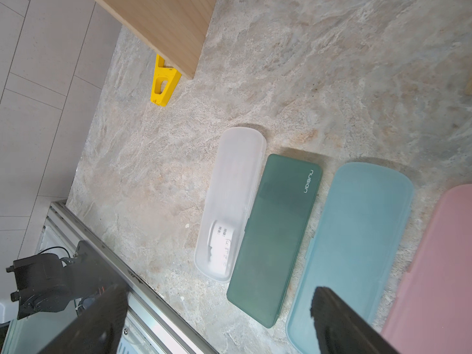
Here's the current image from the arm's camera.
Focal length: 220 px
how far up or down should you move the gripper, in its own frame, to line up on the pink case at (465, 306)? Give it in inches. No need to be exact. down 4
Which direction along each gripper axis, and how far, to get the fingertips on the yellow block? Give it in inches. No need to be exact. left 4, up 2, forward 16
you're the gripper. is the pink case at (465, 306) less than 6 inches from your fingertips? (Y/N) N
